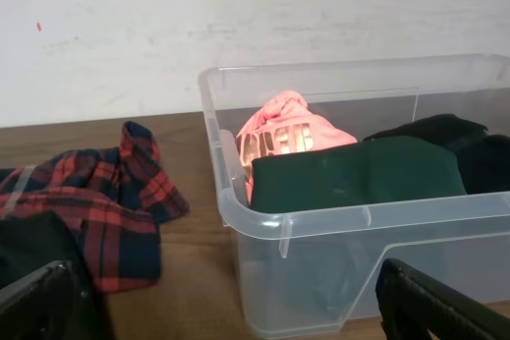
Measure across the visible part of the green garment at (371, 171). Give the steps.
Physical span ≈ 17.2 cm
Edge pixels: (253, 183), (455, 163)
Span in the image = √((455 - 253)² + (183 - 163)²) = 203 px
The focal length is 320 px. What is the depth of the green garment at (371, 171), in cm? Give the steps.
Depth = focal length × physical span / span in the image = 320 × 17.2 / 203 = 27.1 cm
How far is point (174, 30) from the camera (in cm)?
55.1
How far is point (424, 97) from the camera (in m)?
0.423
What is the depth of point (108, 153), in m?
0.380
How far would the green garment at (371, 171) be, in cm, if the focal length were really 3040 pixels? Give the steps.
Depth = focal length × physical span / span in the image = 3040 × 17.2 / 203 = 257.6 cm
